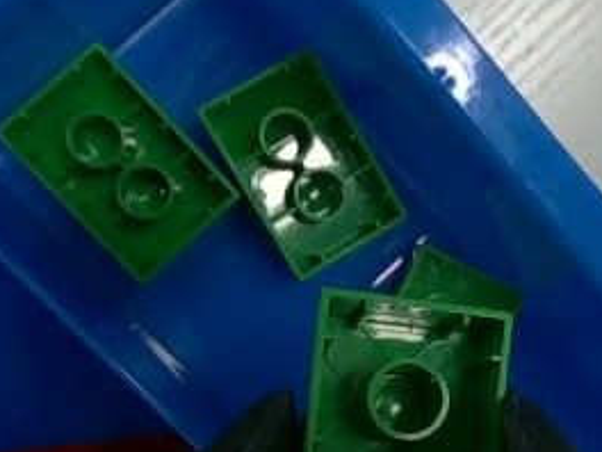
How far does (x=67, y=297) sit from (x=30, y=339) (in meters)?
0.051

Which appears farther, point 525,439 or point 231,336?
point 231,336

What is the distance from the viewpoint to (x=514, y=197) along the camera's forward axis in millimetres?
171

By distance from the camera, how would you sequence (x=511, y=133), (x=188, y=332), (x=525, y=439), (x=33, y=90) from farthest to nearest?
(x=188, y=332), (x=33, y=90), (x=511, y=133), (x=525, y=439)

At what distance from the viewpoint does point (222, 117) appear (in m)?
0.219

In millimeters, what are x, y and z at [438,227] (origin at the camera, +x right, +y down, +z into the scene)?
(36, 0, 233)

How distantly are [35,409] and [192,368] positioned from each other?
41mm

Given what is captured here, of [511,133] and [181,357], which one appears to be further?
[181,357]

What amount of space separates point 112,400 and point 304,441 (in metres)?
0.113

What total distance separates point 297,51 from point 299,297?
0.063 metres

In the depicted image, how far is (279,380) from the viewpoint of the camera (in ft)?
0.784

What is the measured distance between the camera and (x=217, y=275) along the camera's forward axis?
0.779 feet

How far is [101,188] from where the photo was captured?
0.714 ft

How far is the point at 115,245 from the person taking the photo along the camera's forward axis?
0.711 ft

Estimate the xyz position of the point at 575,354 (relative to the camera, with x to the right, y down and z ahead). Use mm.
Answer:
(69, 32, 216)

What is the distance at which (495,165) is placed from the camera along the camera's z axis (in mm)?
167

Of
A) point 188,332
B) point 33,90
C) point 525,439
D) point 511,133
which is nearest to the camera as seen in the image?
point 525,439

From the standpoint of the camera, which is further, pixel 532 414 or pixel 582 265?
pixel 582 265

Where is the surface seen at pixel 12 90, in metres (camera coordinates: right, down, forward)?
(-0.060, -0.028, 0.204)

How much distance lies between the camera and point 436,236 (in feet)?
0.774

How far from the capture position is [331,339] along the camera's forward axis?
14.0cm

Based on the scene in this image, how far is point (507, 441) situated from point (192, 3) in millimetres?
157

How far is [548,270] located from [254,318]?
0.278 ft
